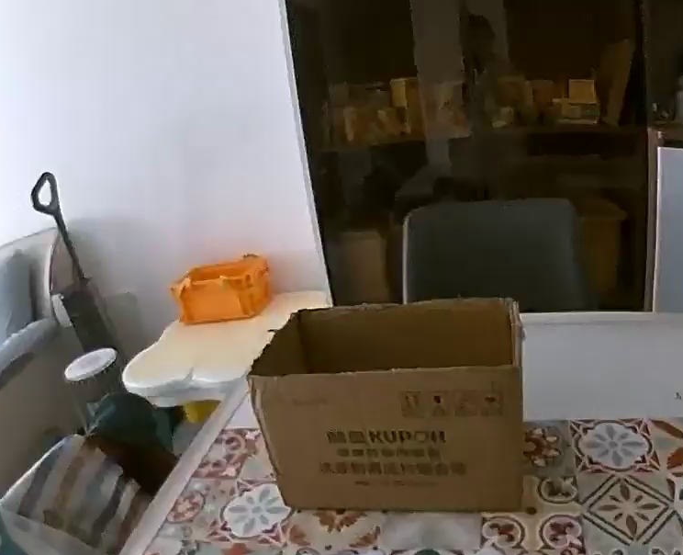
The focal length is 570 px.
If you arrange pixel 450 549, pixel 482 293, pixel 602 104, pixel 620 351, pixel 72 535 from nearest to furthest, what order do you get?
pixel 450 549 < pixel 72 535 < pixel 620 351 < pixel 482 293 < pixel 602 104

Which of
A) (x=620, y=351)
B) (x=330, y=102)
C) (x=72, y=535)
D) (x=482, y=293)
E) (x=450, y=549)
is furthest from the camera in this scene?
(x=330, y=102)

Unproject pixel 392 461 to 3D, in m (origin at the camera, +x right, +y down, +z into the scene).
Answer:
(0.043, 0.160, 0.473)

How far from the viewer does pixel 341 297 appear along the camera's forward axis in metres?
1.608

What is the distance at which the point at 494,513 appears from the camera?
46.9 centimetres

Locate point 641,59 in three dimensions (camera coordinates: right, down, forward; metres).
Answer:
(0.667, -0.568, 1.157)

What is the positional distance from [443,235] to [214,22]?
1.181 metres

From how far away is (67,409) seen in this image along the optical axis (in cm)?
209.0

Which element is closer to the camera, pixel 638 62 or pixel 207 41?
pixel 638 62

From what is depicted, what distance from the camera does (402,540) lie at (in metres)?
0.461

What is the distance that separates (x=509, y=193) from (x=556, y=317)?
0.676 metres

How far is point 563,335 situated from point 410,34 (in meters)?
0.928

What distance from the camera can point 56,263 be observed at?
2043mm

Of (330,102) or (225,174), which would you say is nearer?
(330,102)

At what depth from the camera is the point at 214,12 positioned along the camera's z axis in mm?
1748

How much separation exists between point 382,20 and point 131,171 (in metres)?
1.103

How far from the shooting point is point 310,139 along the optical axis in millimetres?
1452

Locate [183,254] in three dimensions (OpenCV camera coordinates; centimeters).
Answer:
(-58.7, -10.4, 205.7)

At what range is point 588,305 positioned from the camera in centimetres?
111.1

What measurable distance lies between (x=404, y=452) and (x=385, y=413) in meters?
0.043

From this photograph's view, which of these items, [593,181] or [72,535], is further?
[593,181]

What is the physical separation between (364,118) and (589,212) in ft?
2.095

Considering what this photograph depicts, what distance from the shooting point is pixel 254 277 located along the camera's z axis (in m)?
1.831
